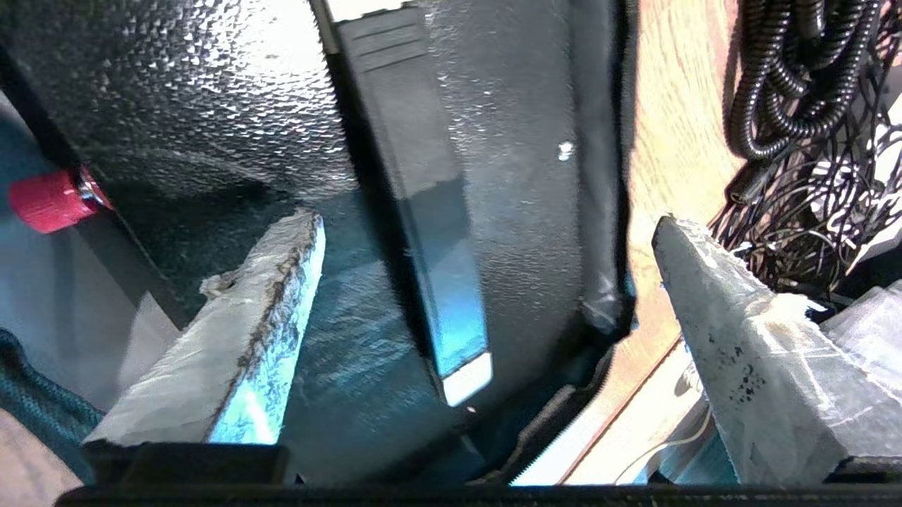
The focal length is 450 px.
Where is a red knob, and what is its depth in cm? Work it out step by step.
Location: (45, 201)
Edges: (52, 172), (67, 227)
Apparent span = √((67 − 52)² + (227 − 172)²) = 57 px
True span ≈ 2.4 cm
Distance = focal length × true span / apparent span = 450 × 2.4 / 57 = 18.9 cm
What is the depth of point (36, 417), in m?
0.212
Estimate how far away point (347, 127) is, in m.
0.243
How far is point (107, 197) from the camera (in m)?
0.201
